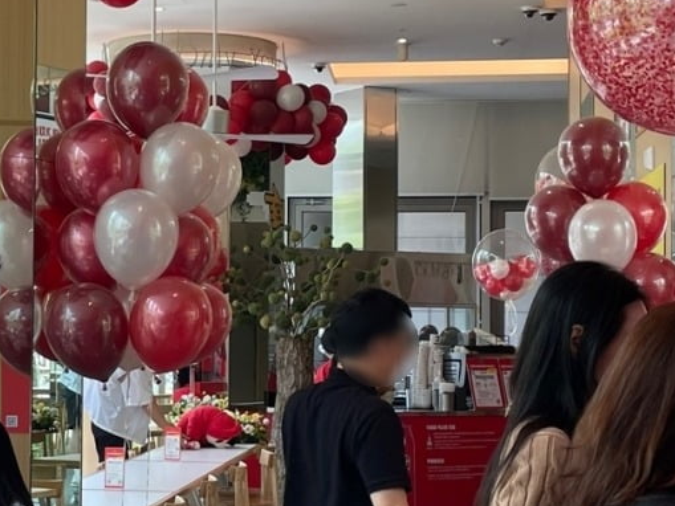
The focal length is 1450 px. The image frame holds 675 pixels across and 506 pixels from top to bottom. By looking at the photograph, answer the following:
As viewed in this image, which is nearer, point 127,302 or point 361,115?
point 127,302

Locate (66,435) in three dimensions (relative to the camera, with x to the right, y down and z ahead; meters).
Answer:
(-1.02, 0.69, 5.41)

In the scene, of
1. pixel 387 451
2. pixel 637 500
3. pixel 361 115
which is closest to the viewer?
pixel 637 500

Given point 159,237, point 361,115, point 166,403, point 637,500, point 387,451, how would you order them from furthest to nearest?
point 361,115
point 166,403
point 159,237
point 387,451
point 637,500

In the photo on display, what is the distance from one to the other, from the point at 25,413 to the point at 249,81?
28.1ft

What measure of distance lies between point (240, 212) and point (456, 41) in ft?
9.19

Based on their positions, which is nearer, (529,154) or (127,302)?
(127,302)

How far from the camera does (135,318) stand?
474 centimetres

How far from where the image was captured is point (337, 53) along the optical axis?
50.5 ft

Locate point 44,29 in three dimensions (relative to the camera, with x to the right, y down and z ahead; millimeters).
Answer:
(-1746, -1338, 8534)

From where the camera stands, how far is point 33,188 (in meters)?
4.94

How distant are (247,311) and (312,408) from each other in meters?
8.43

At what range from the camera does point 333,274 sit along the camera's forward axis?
12.2 meters

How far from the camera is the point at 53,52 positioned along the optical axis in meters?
8.62

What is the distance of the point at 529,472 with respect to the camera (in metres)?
2.57

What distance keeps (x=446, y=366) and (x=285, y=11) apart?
11.4 ft

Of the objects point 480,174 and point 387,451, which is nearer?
point 387,451

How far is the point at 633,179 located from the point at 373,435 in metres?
5.65

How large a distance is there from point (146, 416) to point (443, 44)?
9.85 meters

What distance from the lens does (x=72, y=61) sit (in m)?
8.92

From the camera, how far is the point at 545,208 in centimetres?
661

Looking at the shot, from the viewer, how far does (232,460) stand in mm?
8994

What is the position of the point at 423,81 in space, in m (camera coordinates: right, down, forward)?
(0.97, -1.97, 16.85)
